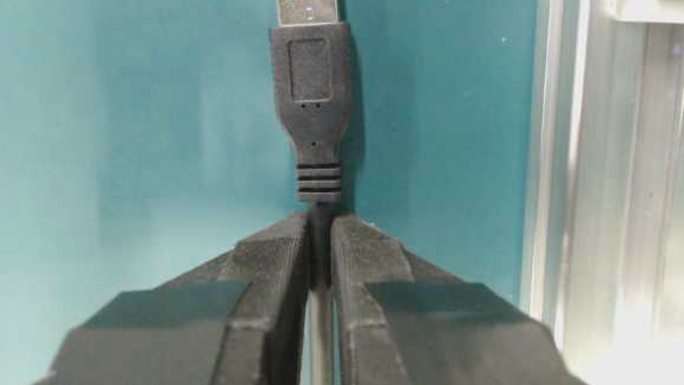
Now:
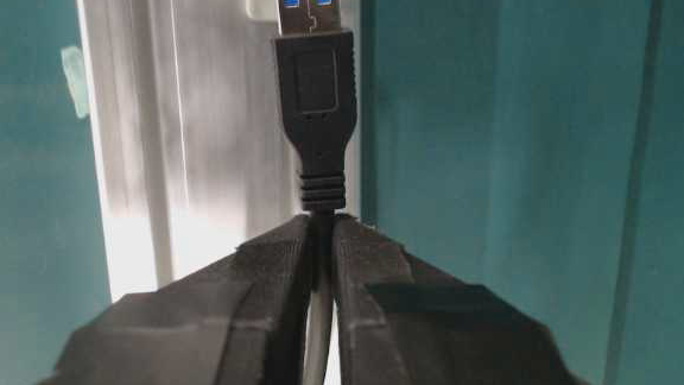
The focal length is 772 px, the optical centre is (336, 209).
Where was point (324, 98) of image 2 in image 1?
moved
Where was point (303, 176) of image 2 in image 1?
moved
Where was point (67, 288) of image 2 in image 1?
out of view
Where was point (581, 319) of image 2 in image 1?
out of view
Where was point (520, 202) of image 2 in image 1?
out of view
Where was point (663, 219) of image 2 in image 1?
out of view
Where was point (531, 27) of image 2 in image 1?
out of view
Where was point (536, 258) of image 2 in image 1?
out of view
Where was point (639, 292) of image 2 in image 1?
out of view
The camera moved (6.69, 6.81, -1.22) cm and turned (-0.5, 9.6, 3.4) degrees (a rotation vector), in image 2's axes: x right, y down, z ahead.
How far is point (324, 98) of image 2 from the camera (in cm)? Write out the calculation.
Match in image 1: it moved, so can't triangulate
Depth by eye ≈ 15.3 cm
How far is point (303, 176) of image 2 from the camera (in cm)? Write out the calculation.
Match in image 1: it moved, so can't triangulate
Depth by eye ≈ 15.6 cm
